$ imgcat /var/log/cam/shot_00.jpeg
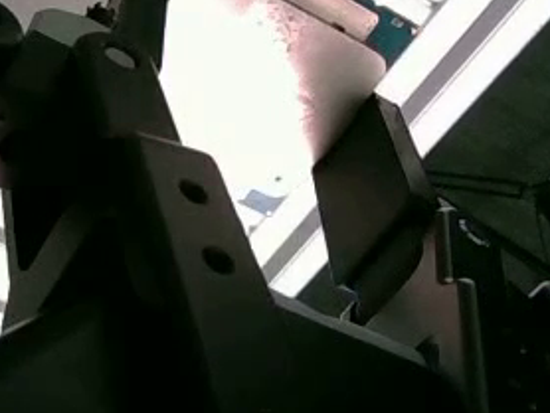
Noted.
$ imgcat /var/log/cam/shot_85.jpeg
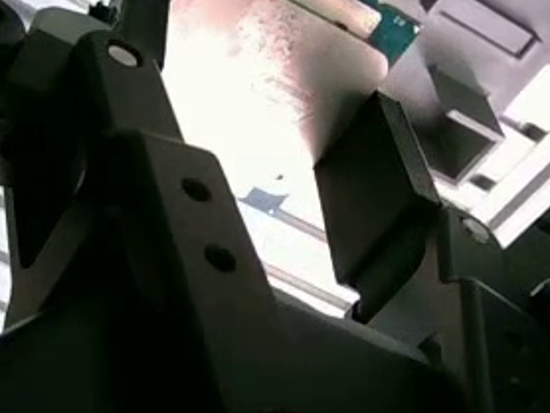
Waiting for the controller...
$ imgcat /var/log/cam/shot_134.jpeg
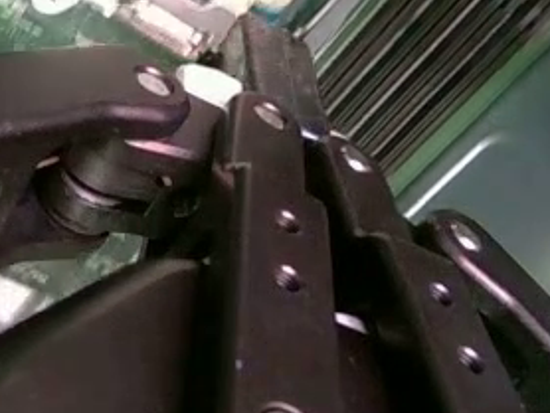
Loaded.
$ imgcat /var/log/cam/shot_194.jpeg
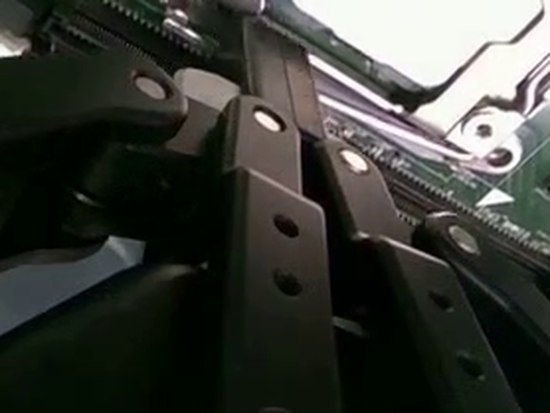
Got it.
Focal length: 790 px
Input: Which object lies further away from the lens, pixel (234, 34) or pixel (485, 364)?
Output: pixel (234, 34)
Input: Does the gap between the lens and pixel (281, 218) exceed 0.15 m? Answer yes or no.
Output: No.
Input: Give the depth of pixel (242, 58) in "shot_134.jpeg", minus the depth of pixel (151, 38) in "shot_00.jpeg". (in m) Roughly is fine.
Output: 0.02
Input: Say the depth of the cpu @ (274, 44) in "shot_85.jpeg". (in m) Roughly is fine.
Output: 0.14
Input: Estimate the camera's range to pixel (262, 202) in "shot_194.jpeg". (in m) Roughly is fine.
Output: 0.10
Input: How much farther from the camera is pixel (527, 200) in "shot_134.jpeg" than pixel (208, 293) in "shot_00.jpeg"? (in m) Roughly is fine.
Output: 0.13
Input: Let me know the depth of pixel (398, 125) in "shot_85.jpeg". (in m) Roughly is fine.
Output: 0.15
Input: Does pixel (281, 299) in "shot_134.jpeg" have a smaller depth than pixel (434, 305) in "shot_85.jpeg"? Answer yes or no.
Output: Yes.
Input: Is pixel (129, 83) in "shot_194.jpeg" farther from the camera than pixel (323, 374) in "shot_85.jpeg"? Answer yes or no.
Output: Yes.
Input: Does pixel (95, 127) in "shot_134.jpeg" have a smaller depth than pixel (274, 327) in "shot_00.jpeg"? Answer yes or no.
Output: No.
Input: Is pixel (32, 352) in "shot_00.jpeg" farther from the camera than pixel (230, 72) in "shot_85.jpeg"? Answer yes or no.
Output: No.
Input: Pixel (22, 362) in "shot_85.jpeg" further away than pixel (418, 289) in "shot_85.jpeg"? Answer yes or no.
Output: No.
